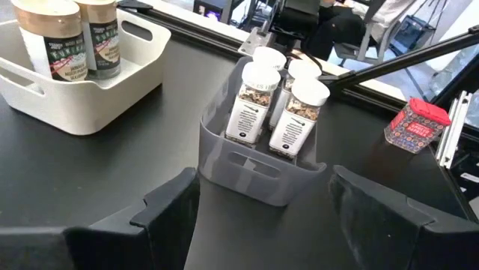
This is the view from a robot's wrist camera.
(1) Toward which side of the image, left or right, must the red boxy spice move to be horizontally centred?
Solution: left
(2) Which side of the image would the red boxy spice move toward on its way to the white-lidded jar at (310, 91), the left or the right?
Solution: left
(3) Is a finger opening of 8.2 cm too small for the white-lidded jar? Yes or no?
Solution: no
